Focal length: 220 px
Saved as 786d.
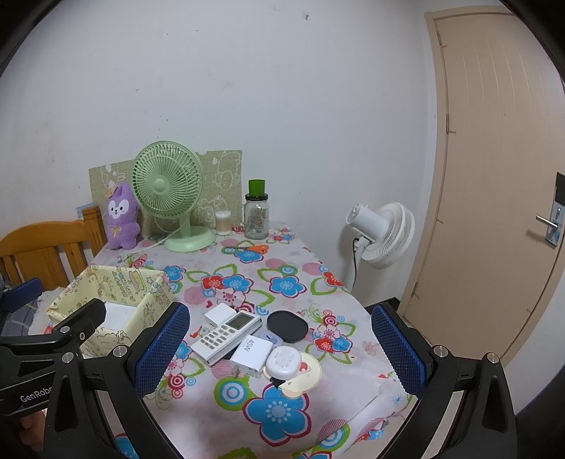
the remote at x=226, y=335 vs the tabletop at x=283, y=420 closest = the tabletop
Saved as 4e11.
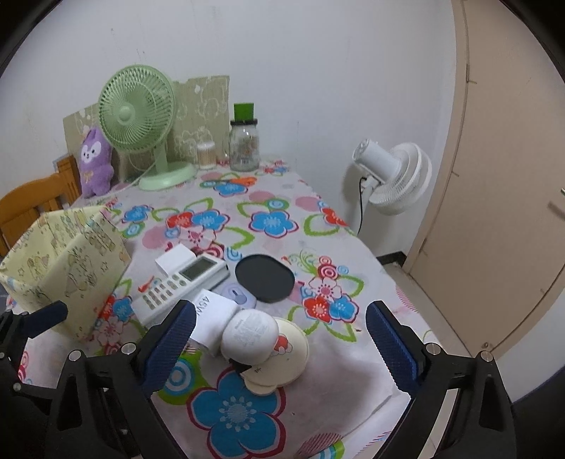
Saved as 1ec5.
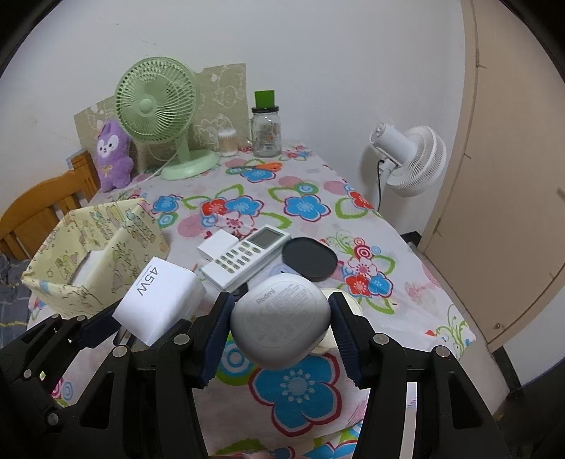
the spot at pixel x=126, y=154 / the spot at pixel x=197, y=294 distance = 60.4 centimetres
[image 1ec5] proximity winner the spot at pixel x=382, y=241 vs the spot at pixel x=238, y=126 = the spot at pixel x=382, y=241
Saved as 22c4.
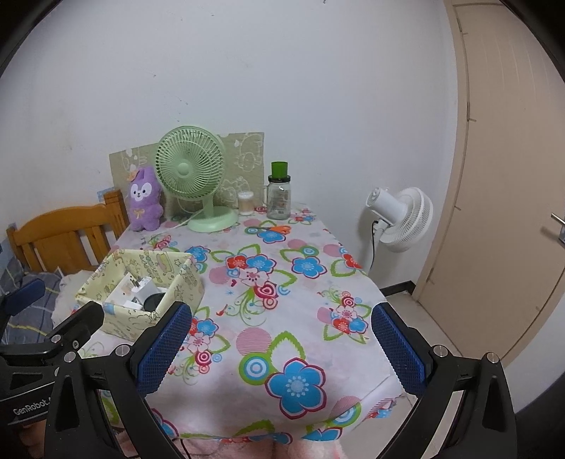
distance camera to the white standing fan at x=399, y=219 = 76.1 centimetres
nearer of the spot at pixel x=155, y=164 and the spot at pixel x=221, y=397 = the spot at pixel x=221, y=397
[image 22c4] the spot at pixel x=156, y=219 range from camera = 65.1 centimetres
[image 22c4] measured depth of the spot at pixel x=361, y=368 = 27.1 centimetres
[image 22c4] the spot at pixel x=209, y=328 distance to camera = 33.9 centimetres
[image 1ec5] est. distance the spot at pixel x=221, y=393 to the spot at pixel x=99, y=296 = 14.8 centimetres
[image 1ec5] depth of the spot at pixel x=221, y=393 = 16.2 centimetres
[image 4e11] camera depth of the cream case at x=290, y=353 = 17.9 centimetres
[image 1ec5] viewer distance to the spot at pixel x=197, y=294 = 13.3 centimetres
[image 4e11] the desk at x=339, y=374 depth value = 16.7 centimetres
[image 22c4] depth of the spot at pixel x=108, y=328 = 27.6 centimetres
